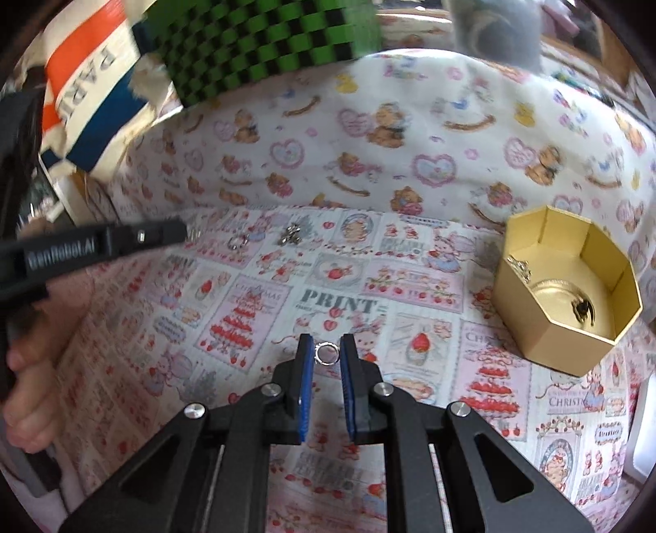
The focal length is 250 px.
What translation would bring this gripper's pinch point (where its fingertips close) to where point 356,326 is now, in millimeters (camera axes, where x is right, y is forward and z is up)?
(17, 24, 5)

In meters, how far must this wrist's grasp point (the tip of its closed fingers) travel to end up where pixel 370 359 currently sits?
0.027

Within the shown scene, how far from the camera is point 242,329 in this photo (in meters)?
0.169

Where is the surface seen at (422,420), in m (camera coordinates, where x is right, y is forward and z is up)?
(0.030, 0.064, -0.044)

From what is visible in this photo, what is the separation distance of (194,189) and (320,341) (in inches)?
10.71

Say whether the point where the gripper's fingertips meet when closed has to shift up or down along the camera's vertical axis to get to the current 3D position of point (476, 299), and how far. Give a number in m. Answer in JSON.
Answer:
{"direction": "up", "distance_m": 0.021}

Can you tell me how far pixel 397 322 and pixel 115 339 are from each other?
0.263 metres

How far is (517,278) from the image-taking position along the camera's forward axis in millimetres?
110

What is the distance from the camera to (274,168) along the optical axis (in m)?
0.230

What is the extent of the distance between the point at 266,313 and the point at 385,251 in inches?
3.99

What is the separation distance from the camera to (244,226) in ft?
0.813

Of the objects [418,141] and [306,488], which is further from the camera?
[418,141]

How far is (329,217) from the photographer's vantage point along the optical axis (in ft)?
0.759

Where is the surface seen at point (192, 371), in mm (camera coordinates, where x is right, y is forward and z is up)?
(-94, 150, -67)

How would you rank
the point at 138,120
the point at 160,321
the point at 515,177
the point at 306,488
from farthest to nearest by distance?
the point at 138,120 > the point at 160,321 > the point at 515,177 > the point at 306,488

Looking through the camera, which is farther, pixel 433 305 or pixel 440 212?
pixel 440 212

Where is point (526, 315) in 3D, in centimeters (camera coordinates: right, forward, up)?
(11.2, 10.6, -2.2)

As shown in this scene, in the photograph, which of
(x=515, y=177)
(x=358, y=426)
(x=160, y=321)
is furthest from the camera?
(x=160, y=321)

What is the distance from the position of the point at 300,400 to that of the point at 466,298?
0.132 meters

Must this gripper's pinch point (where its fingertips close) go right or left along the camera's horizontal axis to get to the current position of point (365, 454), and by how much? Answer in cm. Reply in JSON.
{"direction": "right", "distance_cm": 1.9}

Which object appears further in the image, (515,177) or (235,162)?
(235,162)

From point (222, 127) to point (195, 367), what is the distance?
21.9cm

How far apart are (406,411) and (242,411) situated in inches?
1.90

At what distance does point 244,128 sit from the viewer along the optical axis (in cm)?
19.9

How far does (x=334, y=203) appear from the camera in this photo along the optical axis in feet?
0.792

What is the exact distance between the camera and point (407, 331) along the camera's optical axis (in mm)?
144

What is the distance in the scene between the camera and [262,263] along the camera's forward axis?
20.8cm
